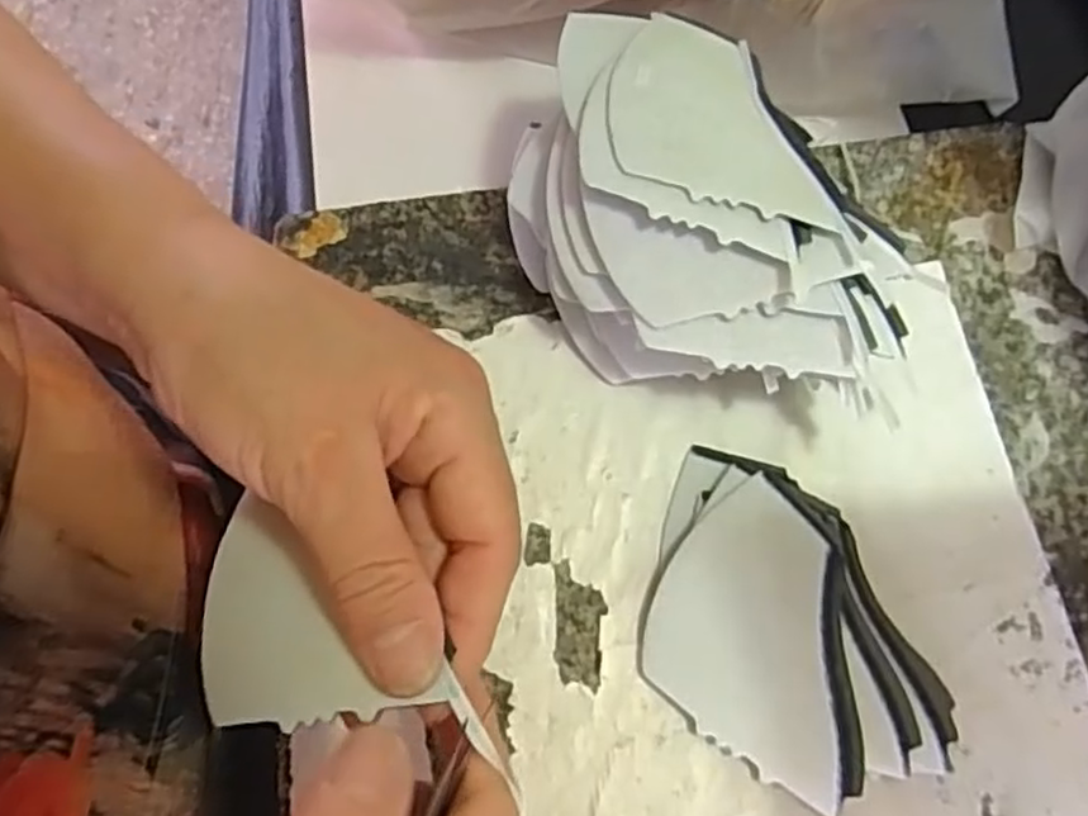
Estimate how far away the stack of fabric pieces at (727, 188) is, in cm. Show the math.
Edge pixels: (518, 261), (906, 261)
Real size: about 13.3 cm
Apparent size = 906 - 518 = 388 px
Focal length: about 850 px
Depth = focal length * real size / apparent size = 850 * 13.3 / 388 = 29.1 cm
